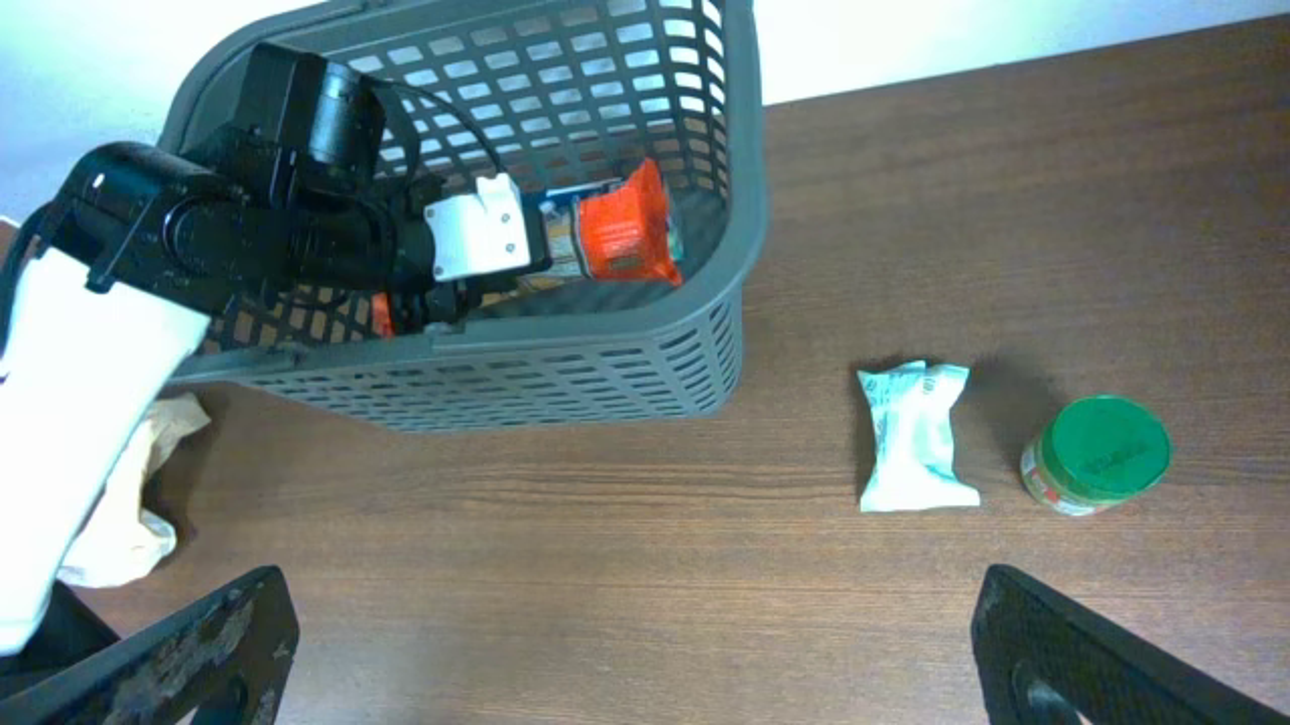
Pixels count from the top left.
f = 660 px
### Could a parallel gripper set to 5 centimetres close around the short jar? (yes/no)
No.

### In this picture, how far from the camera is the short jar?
~41.8 centimetres.

